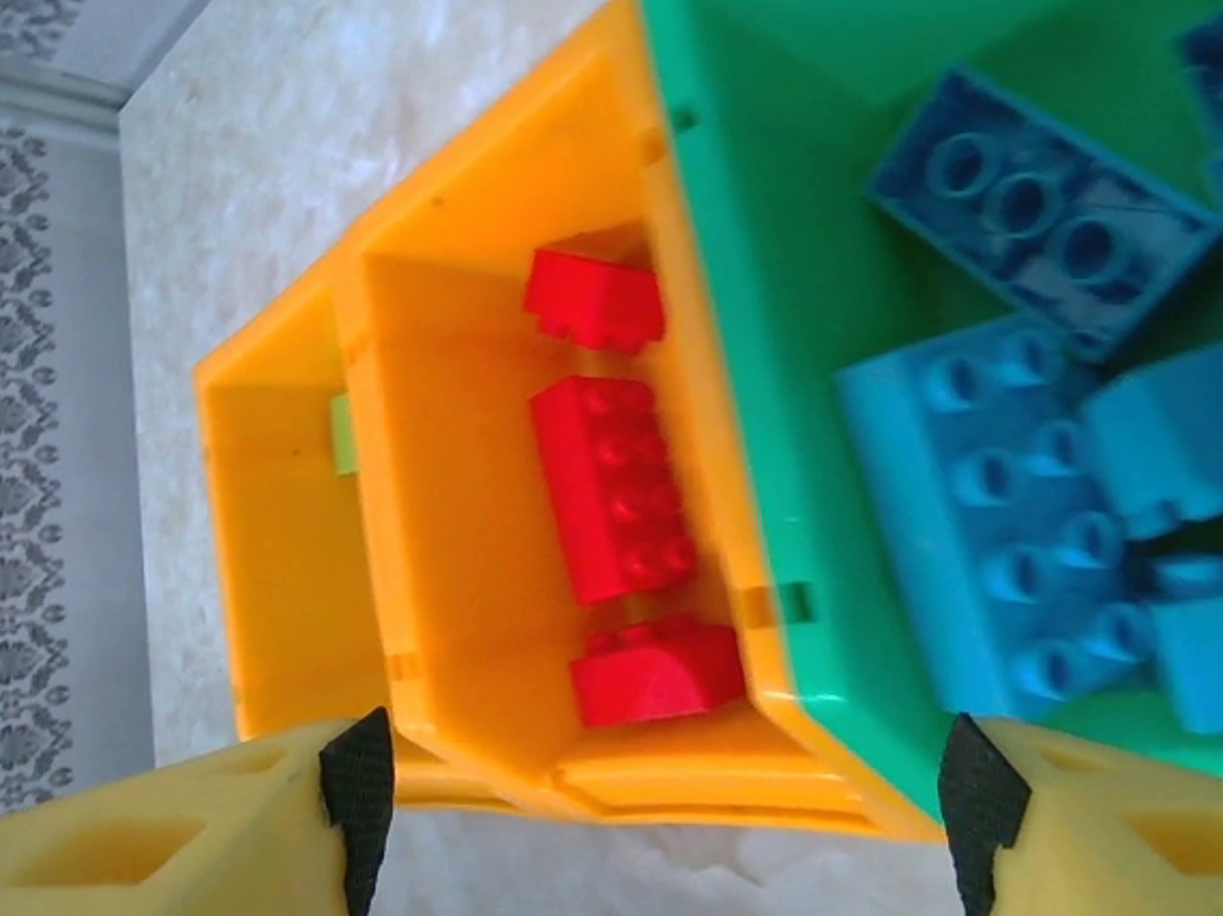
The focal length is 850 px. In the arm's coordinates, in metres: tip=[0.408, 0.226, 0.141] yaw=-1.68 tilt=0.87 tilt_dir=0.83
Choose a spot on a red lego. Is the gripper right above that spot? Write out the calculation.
Red lego: pixel (603, 453)
Going straight down, the gripper lands at: (941, 653)
Gap right in the image ≈ -0.112 m
Gap up in the image ≈ 0.034 m
Image right, in the arm's axes = (cos(yaw), sin(yaw)) = (cos(-1.68), sin(-1.68)) = (-0.109, -0.994)
Image up, in the arm's axes = (-sin(yaw), cos(yaw)) = (0.994, -0.109)
Move = gap right * image right + gap up * image up = -0.112 * (-0.109, -0.994) + 0.034 * (0.994, -0.109) = (0.046, 0.108) m
Target = tip + move = (0.408, 0.226) + (0.046, 0.108) = (0.454, 0.334) m
Distance to move = sqrt(0.046^2 + 0.108^2) = 0.117 m
Lined up (within 0.02 m)? 0.117 >= 0.02, so no
